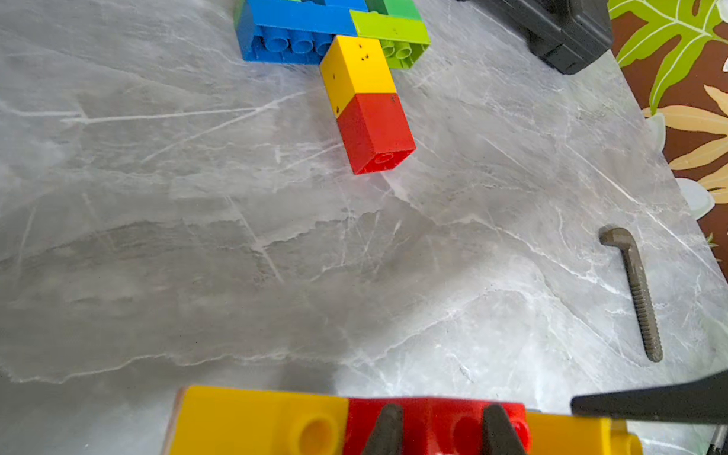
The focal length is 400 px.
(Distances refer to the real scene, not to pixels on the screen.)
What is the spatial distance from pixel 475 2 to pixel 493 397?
0.350m

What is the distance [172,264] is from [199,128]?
69mm

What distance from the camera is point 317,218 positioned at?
0.804 feet

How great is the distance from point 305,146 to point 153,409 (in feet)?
0.473

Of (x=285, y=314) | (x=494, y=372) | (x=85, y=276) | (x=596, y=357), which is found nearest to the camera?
(x=85, y=276)

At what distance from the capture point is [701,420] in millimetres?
89

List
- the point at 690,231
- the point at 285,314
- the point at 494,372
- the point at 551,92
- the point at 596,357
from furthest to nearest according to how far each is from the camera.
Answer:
the point at 690,231
the point at 551,92
the point at 596,357
the point at 494,372
the point at 285,314

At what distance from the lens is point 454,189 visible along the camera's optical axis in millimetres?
299

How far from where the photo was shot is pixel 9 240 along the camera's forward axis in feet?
0.615

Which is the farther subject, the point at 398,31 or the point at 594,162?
the point at 594,162

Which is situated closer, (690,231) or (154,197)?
(154,197)

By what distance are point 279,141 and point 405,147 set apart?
0.075 m

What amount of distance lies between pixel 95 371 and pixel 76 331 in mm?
17

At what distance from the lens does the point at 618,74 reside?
50.1 centimetres

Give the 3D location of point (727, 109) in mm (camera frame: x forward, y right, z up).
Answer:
(461, 502, 153)

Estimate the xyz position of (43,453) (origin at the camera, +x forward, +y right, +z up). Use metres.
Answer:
(0.174, -0.112, -0.076)

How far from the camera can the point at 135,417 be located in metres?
0.186

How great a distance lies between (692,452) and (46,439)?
0.471 metres

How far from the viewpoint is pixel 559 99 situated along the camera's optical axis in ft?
1.340

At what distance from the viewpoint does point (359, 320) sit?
0.779 feet

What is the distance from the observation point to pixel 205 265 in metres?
0.213

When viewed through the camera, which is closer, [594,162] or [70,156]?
[70,156]

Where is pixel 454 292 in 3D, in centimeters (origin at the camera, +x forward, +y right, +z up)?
(27.1, 6.4, -4.2)
